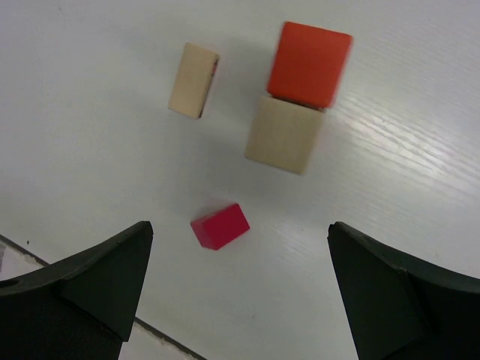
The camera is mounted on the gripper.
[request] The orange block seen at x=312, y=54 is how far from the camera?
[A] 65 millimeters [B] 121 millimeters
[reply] [B]
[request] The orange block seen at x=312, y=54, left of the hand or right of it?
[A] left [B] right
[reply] [B]
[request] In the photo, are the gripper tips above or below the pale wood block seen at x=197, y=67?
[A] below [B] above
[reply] [A]
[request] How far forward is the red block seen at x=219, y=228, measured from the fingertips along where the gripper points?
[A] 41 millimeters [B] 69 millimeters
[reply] [B]
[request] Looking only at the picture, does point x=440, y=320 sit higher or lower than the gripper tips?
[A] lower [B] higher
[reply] [A]
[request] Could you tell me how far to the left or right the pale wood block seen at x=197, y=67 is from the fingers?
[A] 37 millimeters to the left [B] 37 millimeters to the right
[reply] [A]
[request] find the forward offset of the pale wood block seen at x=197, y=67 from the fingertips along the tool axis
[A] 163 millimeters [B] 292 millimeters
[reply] [A]
